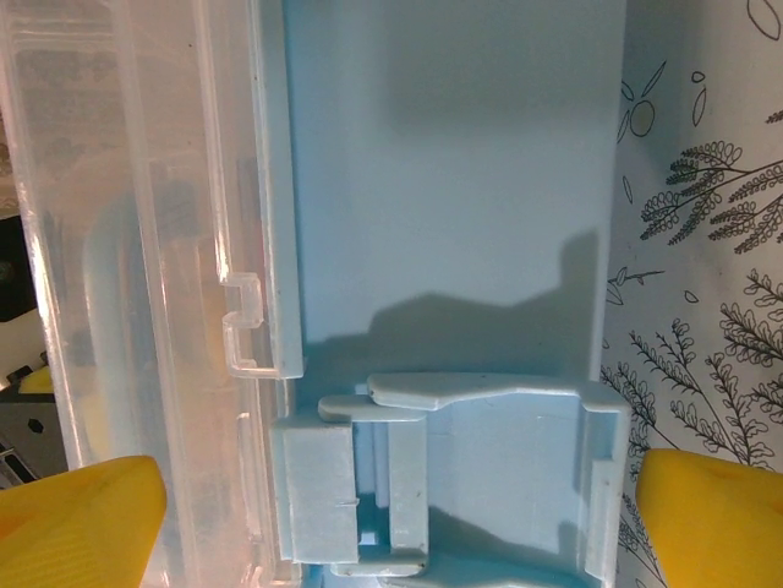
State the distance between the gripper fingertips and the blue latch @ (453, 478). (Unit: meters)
About 0.012 m.
